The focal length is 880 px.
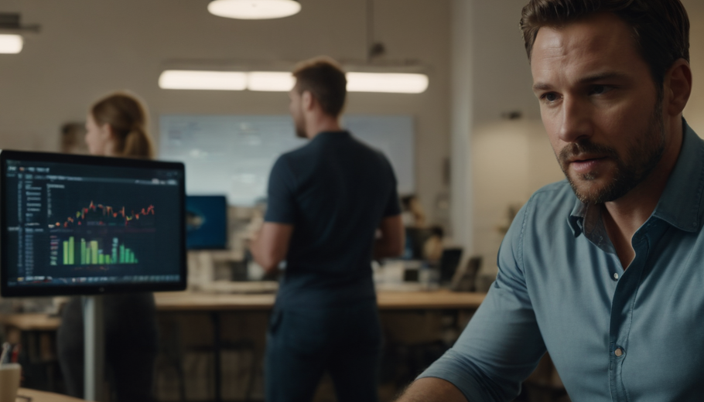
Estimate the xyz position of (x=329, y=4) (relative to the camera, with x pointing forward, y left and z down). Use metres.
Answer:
(7.87, 0.21, -1.75)

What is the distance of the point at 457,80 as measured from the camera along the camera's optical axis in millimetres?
7786

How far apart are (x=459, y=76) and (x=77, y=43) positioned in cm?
329

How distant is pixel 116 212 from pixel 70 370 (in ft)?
2.54

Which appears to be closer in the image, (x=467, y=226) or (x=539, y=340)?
(x=539, y=340)

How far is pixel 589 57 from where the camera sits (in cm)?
128

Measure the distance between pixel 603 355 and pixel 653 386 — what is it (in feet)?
0.28

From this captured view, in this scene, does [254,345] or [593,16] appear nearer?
[593,16]

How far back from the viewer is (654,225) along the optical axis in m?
1.31

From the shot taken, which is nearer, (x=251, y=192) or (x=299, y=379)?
(x=299, y=379)

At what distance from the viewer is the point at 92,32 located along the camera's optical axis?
24.4ft

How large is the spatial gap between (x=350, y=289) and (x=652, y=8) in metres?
1.80

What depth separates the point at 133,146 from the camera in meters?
2.90

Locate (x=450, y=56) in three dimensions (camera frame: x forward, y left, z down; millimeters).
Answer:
(8058, -885, -1308)

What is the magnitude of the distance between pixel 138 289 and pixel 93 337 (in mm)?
162

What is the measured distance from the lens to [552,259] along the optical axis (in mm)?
1444

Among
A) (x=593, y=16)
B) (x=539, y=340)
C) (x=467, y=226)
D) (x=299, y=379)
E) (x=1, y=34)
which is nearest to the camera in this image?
(x=593, y=16)

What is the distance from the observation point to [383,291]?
19.1 feet

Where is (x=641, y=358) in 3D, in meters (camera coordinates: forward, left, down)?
(1.29, -0.42, 0.23)

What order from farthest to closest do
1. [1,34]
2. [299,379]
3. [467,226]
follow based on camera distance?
[467,226] → [1,34] → [299,379]

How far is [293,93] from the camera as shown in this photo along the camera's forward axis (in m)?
3.13

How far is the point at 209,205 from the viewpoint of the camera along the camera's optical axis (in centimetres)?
520

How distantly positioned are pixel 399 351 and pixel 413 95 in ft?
9.90
